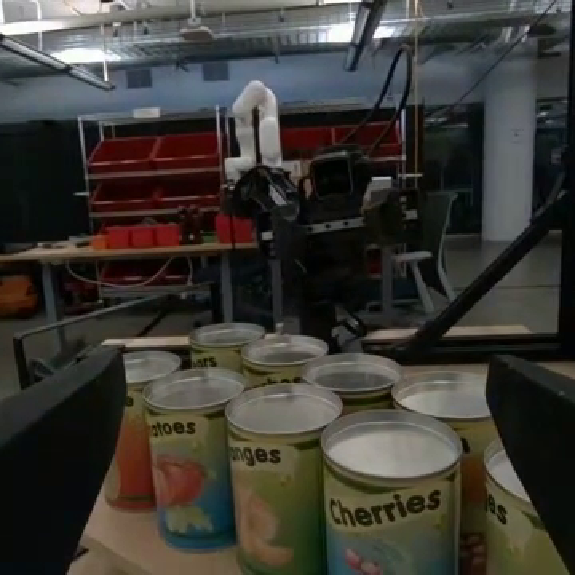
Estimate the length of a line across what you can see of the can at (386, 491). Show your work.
Real size: about 6.1 cm
Edge pixels: (323, 491), (459, 491)
Size in pixels = 459 - 323 = 136 px
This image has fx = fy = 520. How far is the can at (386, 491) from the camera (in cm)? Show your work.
Depth = focal length * real size / size in pixels = 520 * 6.1 / 136 = 23.3 cm
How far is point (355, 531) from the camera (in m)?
0.23
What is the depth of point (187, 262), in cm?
353.9
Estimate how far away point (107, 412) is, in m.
0.10
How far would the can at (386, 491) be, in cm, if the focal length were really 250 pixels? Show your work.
Depth = focal length * real size / size in pixels = 250 * 6.1 / 136 = 11.2 cm
